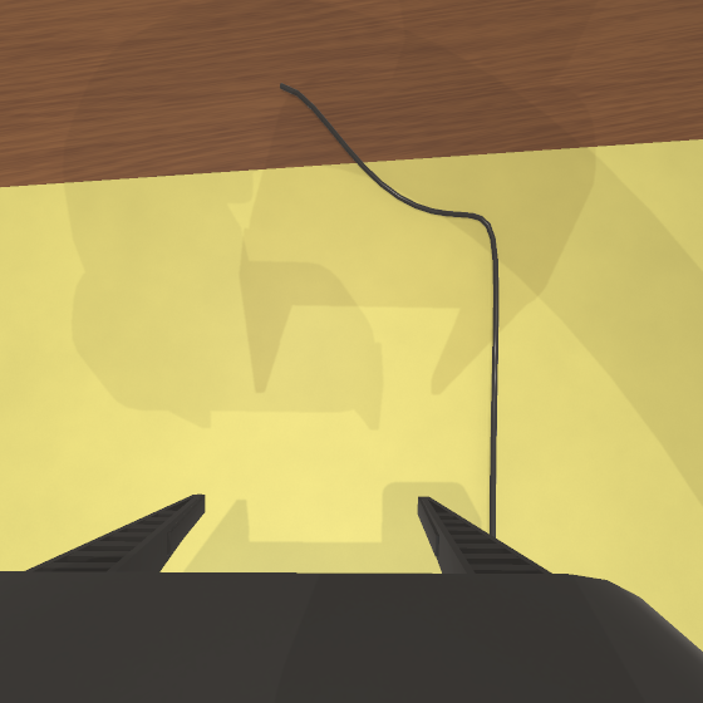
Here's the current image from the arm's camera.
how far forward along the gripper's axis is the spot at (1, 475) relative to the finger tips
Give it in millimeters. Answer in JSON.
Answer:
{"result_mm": 43}
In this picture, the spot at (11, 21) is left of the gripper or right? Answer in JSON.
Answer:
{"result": "left"}
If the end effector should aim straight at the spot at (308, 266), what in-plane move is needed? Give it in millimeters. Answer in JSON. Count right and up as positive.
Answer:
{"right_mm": -8, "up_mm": 108}
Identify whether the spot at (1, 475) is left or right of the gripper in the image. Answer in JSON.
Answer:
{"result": "left"}
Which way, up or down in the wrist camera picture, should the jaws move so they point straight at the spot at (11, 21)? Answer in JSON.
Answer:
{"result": "up"}
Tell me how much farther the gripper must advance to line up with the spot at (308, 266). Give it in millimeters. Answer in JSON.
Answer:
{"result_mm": 67}
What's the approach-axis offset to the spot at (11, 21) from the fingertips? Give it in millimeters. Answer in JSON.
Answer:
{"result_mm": 99}
